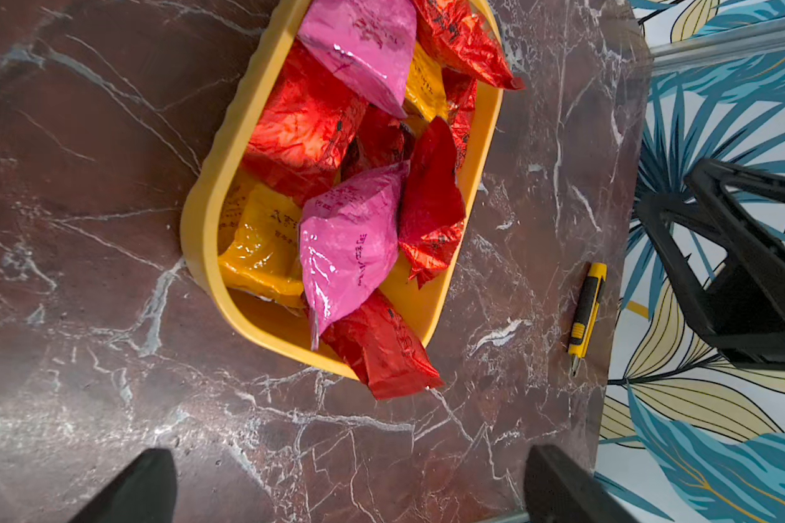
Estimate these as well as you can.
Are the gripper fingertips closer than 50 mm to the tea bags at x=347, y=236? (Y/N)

N

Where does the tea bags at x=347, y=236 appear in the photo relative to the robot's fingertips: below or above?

above

